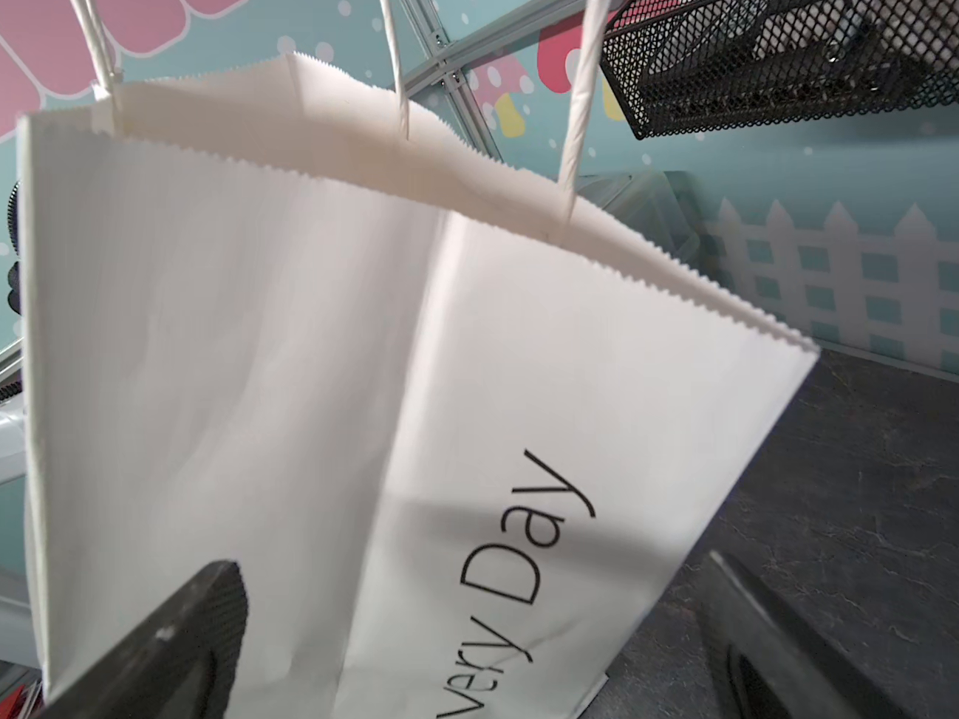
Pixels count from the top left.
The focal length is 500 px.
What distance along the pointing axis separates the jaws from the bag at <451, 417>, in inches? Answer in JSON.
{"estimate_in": 1.3}

